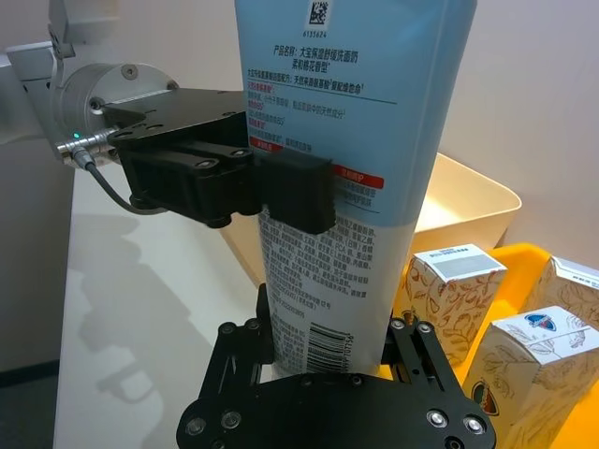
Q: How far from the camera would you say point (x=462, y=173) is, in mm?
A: 522 mm.
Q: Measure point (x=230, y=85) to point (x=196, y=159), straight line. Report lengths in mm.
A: 641 mm.
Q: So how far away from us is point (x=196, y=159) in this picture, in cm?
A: 10.0 cm.
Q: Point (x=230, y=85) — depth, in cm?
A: 68.5 cm.
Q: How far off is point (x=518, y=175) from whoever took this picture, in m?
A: 0.461 m.
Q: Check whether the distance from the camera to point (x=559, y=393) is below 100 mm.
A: No.
